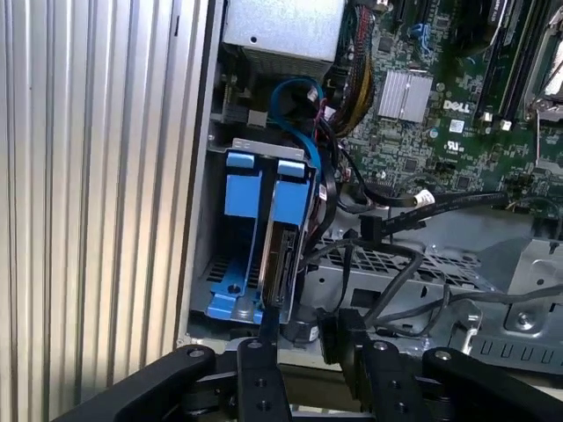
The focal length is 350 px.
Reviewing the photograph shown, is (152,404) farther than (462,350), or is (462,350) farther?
(462,350)

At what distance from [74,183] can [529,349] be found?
474mm

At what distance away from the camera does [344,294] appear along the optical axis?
287 mm

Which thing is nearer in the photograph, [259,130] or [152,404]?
[152,404]

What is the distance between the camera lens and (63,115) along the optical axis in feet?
1.159

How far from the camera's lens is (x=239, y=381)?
9.2cm

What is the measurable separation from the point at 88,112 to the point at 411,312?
14.31 inches

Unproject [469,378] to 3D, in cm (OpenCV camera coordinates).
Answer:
(5.3, 4.6, 9.7)

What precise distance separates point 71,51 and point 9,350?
35.6 cm

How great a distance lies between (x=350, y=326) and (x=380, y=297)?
173 millimetres

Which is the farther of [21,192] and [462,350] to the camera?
[21,192]

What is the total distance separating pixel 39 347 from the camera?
0.415 m

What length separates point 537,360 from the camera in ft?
1.016

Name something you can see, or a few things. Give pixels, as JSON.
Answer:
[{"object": "blue cable", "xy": [274, 104]}]

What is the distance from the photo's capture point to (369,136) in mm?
342

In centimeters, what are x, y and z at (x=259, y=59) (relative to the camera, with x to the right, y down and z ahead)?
(-1.4, -9.7, 21.6)

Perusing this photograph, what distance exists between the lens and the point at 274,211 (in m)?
0.221

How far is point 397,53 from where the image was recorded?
12.68 inches
